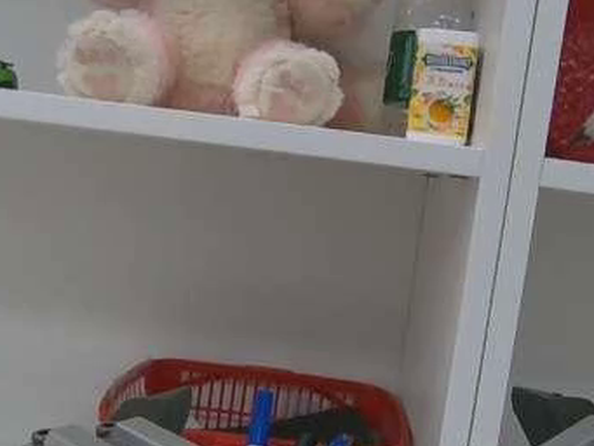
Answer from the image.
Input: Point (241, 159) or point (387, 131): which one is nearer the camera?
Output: Point (387, 131).
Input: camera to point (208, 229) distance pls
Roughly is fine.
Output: ~0.69 metres.
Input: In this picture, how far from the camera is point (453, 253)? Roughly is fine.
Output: ~0.49 metres.
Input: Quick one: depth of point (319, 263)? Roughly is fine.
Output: ~0.69 metres.
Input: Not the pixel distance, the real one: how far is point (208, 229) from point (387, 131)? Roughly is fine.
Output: ~0.23 metres.
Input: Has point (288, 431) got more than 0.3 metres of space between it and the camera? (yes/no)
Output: Yes.
